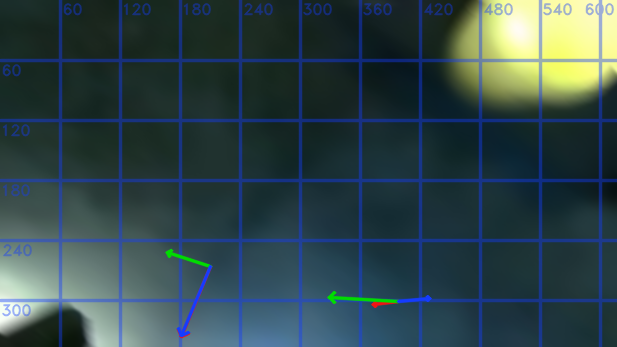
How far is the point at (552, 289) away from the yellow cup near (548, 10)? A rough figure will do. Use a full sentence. A straight line from the point at (552, 289) to the yellow cup near (548, 10) would be 7in long.
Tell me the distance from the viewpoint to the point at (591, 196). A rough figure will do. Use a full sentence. The depth of the point at (591, 196) is 15in.
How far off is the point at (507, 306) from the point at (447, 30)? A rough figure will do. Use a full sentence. The straight-line distance between the point at (447, 30) and the point at (507, 306) is 7in.
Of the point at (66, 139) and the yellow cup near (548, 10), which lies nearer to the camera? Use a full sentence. Of the point at (66, 139) and the yellow cup near (548, 10), the one in front from the camera's view is the yellow cup near (548, 10).
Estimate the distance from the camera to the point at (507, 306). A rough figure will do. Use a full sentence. The point at (507, 306) appears at a camera distance of 15in.
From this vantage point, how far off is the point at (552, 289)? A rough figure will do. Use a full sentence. The camera depth at the point at (552, 289) is 15in.
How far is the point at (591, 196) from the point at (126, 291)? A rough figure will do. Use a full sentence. The estimated distance from the point at (126, 291) to the point at (591, 196) is 12in.
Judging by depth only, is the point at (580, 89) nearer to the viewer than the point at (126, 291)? yes
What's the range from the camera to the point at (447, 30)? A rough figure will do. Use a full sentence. From where the picture was taken, the point at (447, 30) is about 15in away.
